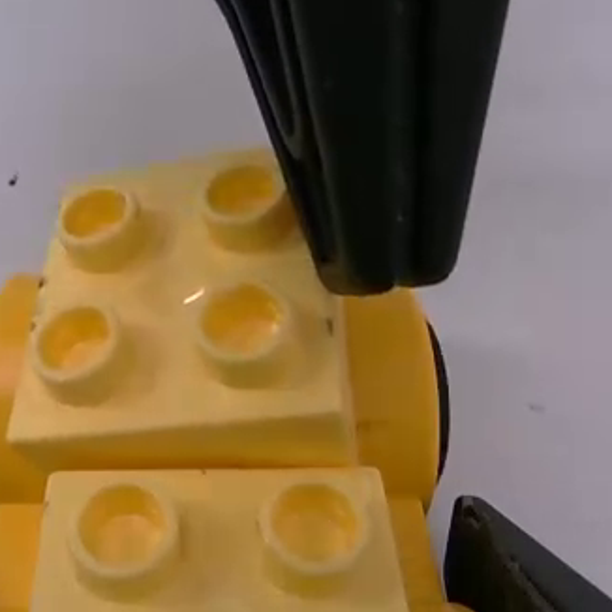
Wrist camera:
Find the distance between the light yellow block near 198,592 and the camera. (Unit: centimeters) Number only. 6.3
